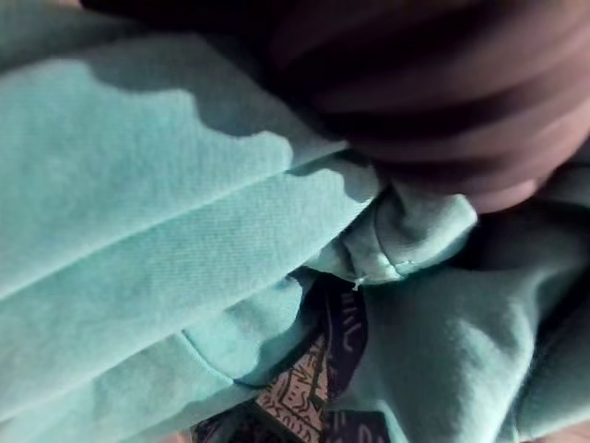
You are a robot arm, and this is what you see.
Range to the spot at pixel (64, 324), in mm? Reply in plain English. Looking through the camera, the spot at pixel (64, 324) is about 67 mm away.
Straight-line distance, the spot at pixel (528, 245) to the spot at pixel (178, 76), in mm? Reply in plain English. Going straight from the spot at pixel (528, 245) to the spot at pixel (178, 76) covers 99 mm.
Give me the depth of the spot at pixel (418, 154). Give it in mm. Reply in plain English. The spot at pixel (418, 154) has a depth from the camera of 68 mm.
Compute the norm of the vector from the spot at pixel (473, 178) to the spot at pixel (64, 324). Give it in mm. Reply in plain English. The distance from the spot at pixel (473, 178) to the spot at pixel (64, 324) is 107 mm.
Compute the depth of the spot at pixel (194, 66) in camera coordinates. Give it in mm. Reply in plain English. Looking through the camera, the spot at pixel (194, 66) is about 64 mm away.
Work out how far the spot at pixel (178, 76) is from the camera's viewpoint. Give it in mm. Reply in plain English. The range from the camera to the spot at pixel (178, 76) is 63 mm.
